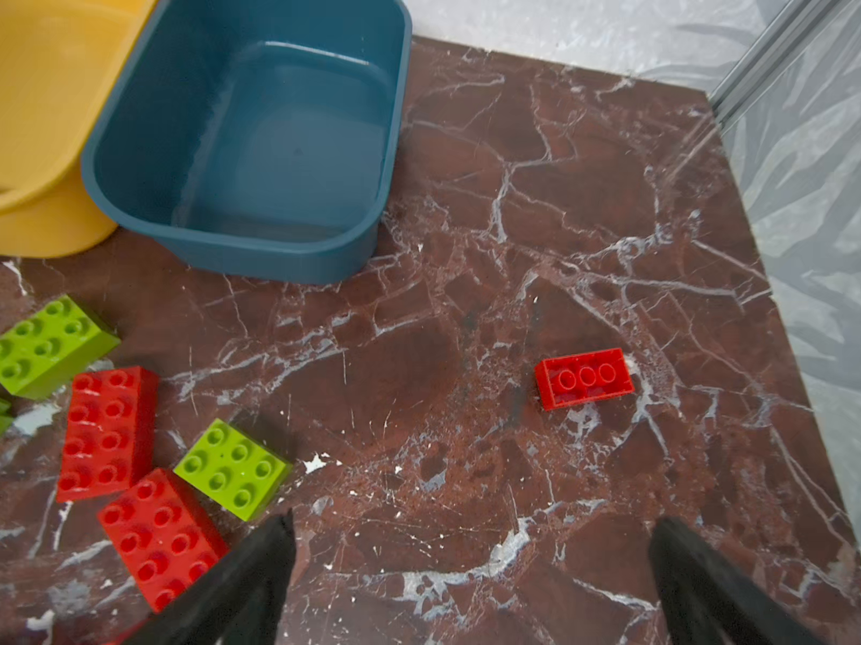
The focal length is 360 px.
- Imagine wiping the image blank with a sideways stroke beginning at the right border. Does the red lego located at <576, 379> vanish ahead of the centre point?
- yes
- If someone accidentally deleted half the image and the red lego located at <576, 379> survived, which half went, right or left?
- left
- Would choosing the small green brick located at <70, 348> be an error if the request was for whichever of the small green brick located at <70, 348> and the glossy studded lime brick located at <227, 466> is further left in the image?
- no
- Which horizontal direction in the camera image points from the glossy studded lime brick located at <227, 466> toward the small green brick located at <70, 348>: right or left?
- left
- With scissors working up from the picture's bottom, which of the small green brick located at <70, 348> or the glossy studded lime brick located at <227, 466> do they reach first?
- the glossy studded lime brick
